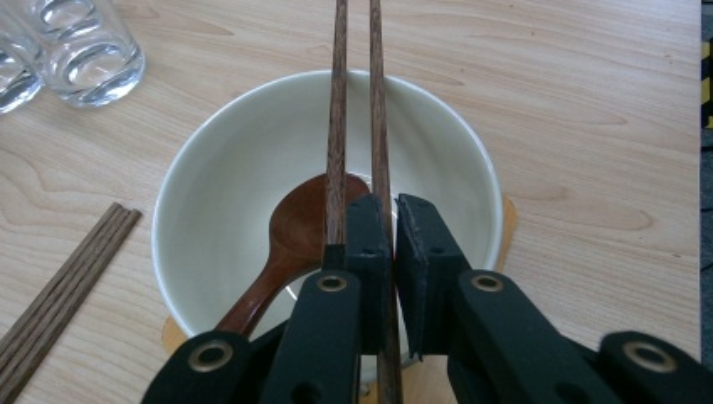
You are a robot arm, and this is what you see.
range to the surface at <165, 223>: 12.8 centimetres
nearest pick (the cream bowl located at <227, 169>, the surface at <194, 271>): The surface at <194, 271>
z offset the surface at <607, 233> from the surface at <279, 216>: 2.7 centimetres
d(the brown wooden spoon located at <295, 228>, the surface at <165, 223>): 4.8 centimetres
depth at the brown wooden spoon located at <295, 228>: 15.2 centimetres
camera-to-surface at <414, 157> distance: 16.3 centimetres
